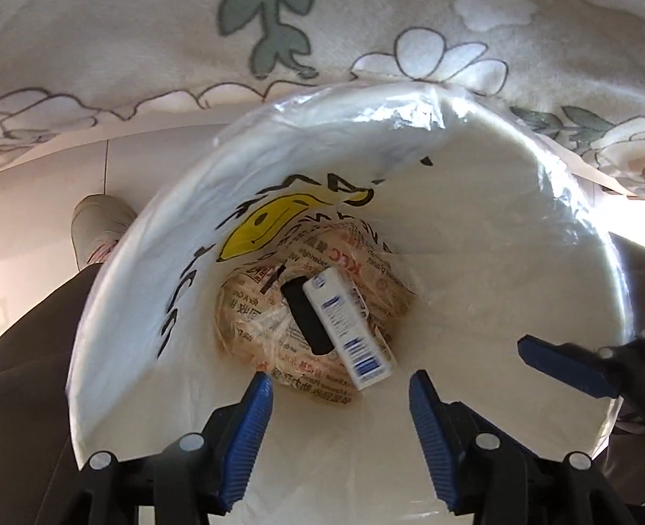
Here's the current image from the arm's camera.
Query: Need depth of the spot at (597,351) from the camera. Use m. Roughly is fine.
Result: Estimated at 0.10 m.
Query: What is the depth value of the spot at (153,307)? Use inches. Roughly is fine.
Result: It's 4 in away.
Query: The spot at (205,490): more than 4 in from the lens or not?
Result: No.
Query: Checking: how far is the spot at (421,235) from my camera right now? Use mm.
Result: Approximately 212 mm.
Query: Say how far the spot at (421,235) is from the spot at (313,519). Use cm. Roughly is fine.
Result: I'd say 21 cm.
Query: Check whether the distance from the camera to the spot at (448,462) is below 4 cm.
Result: No.
